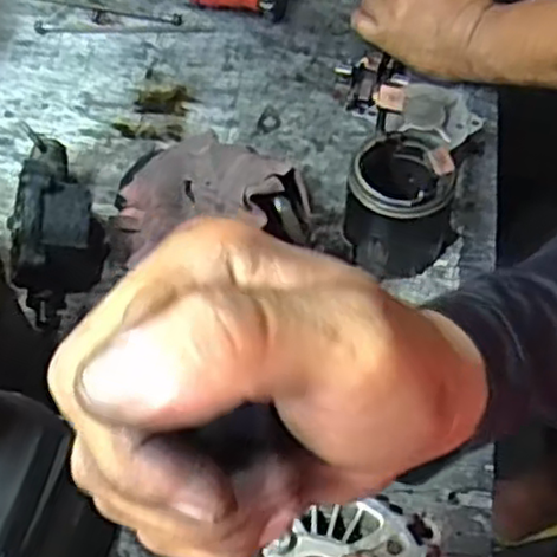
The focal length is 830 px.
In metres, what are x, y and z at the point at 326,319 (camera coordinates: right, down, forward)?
(0.011, 0.009, 0.180)

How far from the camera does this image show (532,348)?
25.3 centimetres

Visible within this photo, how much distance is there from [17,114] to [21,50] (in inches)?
3.19

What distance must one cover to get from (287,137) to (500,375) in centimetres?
52.6

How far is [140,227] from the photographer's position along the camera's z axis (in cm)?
69.2

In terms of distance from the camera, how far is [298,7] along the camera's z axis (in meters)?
0.845

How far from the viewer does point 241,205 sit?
2.007 feet

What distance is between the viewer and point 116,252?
68.2 cm

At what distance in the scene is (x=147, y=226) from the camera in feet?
2.269

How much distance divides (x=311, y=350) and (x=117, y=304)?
4.8 centimetres

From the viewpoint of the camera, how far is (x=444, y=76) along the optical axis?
757 mm

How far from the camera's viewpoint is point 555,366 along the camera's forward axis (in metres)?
0.265

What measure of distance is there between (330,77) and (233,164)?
206mm

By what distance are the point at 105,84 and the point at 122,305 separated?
63.1cm

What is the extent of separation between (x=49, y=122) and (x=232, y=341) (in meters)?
0.646

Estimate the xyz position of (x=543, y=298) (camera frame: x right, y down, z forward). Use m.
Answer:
(0.088, 0.007, 0.268)

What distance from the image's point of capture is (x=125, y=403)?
0.553 ft

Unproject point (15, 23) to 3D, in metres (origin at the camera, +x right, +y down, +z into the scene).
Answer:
(-0.251, -0.248, 0.838)
